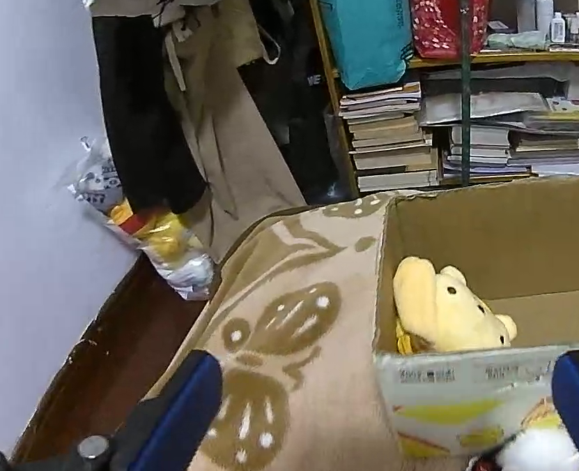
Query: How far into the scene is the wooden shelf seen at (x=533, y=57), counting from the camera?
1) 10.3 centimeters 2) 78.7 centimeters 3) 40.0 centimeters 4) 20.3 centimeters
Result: 2)
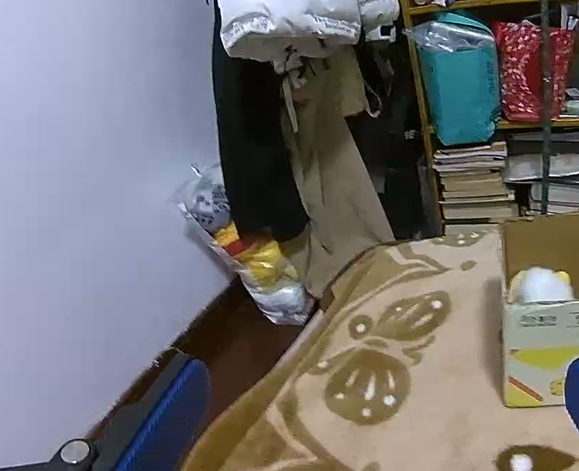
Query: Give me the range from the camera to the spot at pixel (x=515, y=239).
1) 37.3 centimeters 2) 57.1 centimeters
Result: 1)
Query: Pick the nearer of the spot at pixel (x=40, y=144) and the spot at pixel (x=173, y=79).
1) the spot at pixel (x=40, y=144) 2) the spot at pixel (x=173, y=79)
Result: 1)
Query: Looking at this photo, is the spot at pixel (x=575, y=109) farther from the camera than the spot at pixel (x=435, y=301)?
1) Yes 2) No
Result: 1)
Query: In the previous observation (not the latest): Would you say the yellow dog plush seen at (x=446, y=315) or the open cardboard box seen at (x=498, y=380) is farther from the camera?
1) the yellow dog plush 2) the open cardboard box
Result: 1)
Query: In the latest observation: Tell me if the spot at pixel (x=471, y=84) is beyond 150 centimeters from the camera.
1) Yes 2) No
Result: 2)
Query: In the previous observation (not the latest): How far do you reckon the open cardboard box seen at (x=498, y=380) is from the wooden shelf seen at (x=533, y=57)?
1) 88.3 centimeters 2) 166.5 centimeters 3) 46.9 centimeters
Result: 1)
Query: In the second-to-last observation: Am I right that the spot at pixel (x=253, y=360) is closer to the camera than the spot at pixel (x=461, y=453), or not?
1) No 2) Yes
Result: 1)
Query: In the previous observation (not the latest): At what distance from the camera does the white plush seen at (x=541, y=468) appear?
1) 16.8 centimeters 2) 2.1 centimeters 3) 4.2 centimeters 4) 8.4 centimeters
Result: 1)
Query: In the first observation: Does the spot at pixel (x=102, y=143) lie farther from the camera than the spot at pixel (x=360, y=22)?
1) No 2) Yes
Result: 2)
